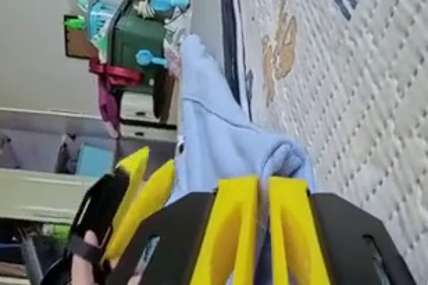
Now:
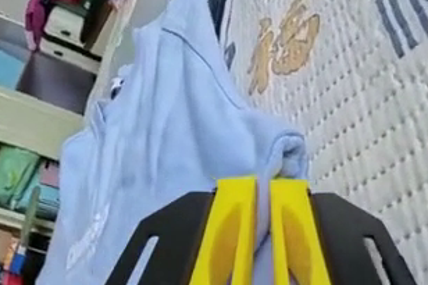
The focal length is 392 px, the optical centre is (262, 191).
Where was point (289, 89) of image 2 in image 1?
[288, 88]
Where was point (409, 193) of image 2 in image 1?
[379, 134]
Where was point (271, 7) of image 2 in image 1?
[266, 24]
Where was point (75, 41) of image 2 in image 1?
[151, 118]
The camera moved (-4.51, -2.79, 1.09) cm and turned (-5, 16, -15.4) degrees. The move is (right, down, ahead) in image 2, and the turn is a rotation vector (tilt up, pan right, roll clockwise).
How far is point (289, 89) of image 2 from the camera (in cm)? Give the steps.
Match in image 1: (288, 88)
Lens distortion: small
Corrected for the turn = (288, 88) rotated by (5, -16, 15.4) degrees = (210, 45)
Disparity in x = 210 − 289 = -79 px
Pixels from centre = 210 − 262 = -52 px
Depth = (focal length × move right − pixels from centre × move ahead) ÷ disparity = (392 × (-4.51) − (-52) × 1.09) ÷ (-79) = (-1767.92 − (-56.68)) ÷ (-79) = -1711.24 ÷ (-79) = 21.7 cm
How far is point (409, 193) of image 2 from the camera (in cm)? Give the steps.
Match in image 1: (379, 134)
Lens distortion: too large to triangulate
Estimated depth ≈ 13.9 cm
